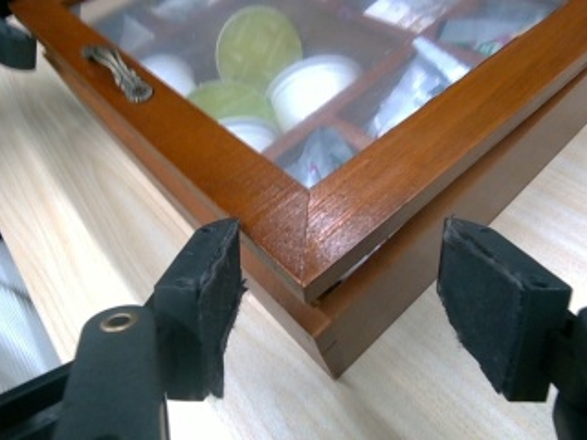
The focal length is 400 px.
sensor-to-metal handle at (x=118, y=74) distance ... 7 inches
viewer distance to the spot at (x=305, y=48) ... 8 inches
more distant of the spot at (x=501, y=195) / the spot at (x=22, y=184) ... The spot at (x=22, y=184)
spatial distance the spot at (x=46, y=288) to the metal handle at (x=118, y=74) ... 5 inches
